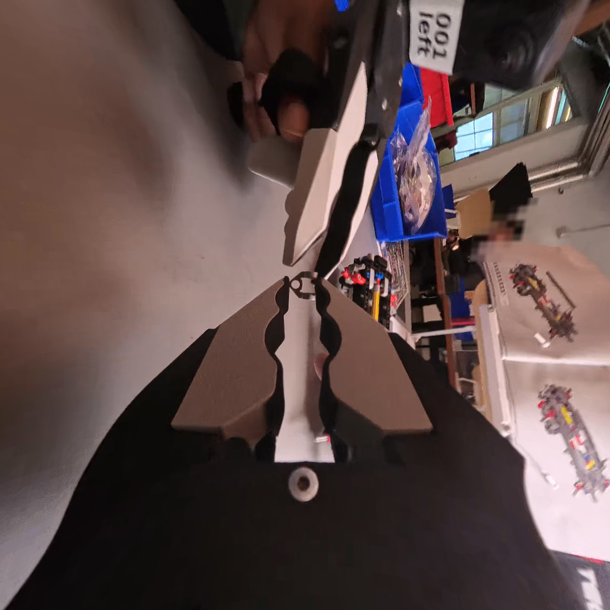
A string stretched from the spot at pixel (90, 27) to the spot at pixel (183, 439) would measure 19.6 cm.
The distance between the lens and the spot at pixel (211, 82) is 18.7 cm.
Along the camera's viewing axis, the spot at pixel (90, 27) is 12.6 cm out.
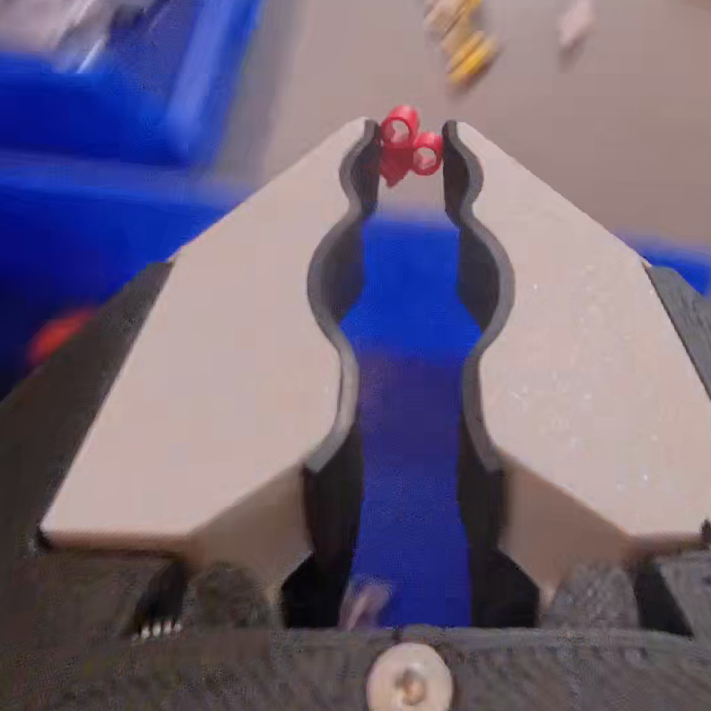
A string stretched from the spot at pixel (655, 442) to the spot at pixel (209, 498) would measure 4.4 cm.
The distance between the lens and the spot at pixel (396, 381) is 28.5 cm.
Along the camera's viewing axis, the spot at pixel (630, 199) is 29.3 cm out.
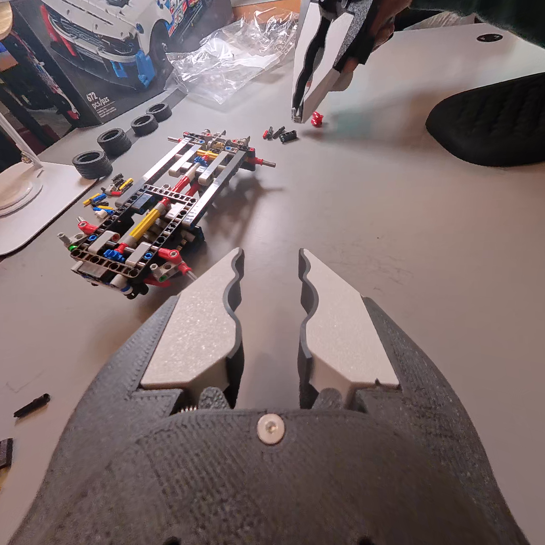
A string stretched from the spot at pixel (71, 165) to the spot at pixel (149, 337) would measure 46.2 cm.
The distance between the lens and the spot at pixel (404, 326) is 16.1 cm.
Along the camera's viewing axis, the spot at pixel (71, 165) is 37.6 cm out.
